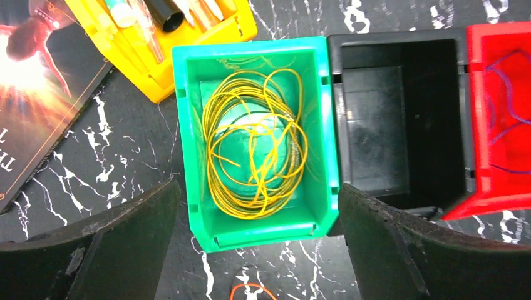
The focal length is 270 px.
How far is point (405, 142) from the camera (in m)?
0.301
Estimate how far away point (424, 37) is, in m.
0.218
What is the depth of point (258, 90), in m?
0.272
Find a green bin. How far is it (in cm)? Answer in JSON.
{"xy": [205, 62], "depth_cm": 21.4}
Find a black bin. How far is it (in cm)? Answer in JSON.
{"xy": [401, 70], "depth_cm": 29.5}
